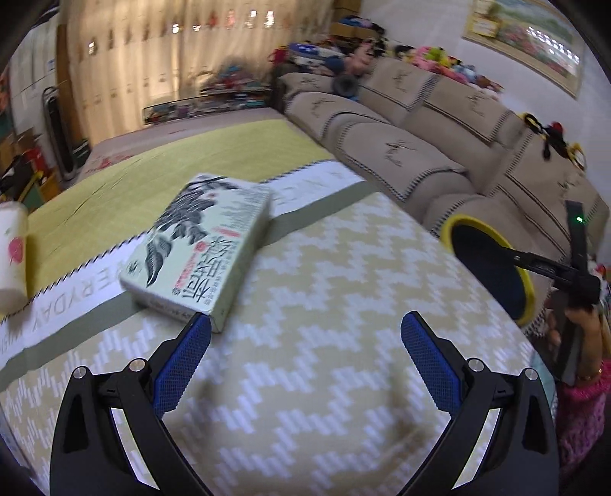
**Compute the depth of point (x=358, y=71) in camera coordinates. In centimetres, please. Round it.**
167 centimetres.

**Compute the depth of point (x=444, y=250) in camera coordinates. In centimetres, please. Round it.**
22 centimetres.

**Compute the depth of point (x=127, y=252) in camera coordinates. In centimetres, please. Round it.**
15 centimetres.

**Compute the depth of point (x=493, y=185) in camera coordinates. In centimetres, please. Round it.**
99 centimetres.

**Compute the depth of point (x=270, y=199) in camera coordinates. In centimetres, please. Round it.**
18 centimetres.

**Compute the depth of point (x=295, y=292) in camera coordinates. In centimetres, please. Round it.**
16 centimetres.

